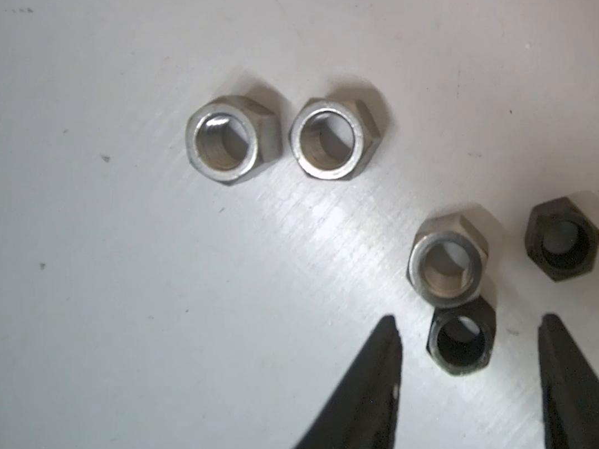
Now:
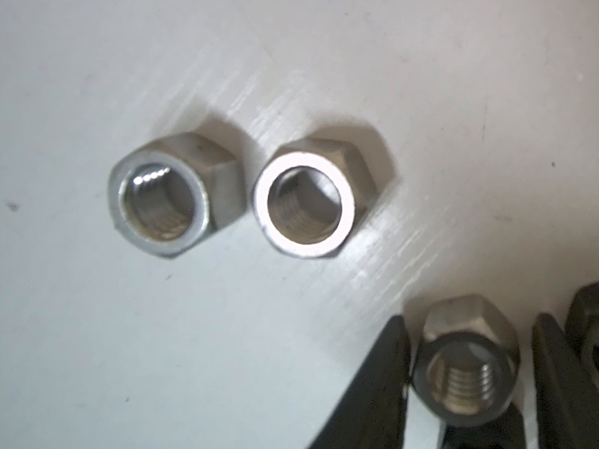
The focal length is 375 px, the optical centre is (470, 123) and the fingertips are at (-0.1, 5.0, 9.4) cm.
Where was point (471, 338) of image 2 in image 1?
[452, 239]
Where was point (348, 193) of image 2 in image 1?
[359, 131]
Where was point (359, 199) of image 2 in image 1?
[367, 136]
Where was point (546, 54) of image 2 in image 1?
[502, 30]
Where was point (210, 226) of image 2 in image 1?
[258, 159]
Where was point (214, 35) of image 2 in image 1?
[260, 24]
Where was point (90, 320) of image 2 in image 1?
[163, 241]
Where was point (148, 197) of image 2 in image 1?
[212, 140]
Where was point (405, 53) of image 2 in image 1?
[399, 33]
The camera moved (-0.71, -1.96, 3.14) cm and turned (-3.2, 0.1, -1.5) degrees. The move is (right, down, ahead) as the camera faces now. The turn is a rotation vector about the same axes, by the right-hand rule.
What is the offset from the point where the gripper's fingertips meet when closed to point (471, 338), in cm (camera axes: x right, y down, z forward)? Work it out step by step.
In image 1: (452, 239)
Lens distortion: small
With the camera's turn undone = (452, 239) rotated by (3.2, -0.1, 1.5) degrees = (449, 216)
Shift in y = 216 − 338 = -122 px
Pixels from centre = 216 − 123 = 93 px
Depth = (focal length × move down − pixels from centre × move ahead) / shift = (375 × (-1.96) − 93 × 3.14) / (-122) = (-735 − 292.02) / (-122) = -1027.02 / (-122) = 8.4 cm
Right of the camera ≈ 0.0 cm
Down from the camera ≈ 4.5 cm
From the fingertips = (right, down, depth) − fingertips = (0.0, 4.5, 8.4) − (-0.1, 5.0, 9.4) = (0.1, -0.5, -1.0) cm
Would the fingertips close on that exact spot? yes
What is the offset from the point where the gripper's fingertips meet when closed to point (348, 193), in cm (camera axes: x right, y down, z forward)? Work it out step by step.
In image 1: (359, 131)
Lens distortion: small
With the camera's turn undone = (359, 131) rotated by (3.2, -0.1, 1.5) degrees = (358, 107)
Shift in y = 107 − 193 = -86 px
Pixels from centre = 107 − 123 = -16 px
Depth = (focal length × move down − pixels from centre × move ahead) / shift = (375 × (-1.96) − (-16) × 3.14) / (-86) = (-735 − (-50.24)) / (-86) = -684.76 / (-86) = 8.0 cm
Right of the camera = (x − centre x) × depth / focal length = (348 − 470) × 8.0 / 375 = -2.6 cm
Down from the camera = (y − centre y) × depth / focal length = (193 − 123) × 8.0 / 375 = 1.5 cm
From the fingertips = (right, down, depth) − fingertips = (-2.6, 1.5, 8.0) − (-0.1, 5.0, 9.4) = (-2.5, -3.5, -1.4) cm
Would the fingertips close on that exact spot? no
